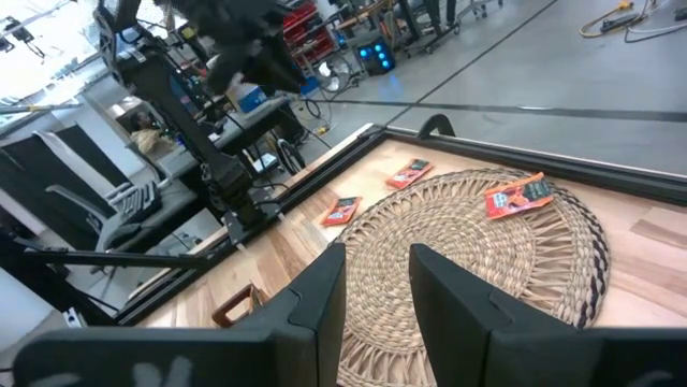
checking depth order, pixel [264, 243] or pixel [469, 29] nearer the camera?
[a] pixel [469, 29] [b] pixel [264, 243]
b
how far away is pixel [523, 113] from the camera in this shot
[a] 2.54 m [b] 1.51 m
a
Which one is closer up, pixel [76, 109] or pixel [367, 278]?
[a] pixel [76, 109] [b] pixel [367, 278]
b
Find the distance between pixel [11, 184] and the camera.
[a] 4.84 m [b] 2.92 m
b
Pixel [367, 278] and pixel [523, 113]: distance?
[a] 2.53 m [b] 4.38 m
a
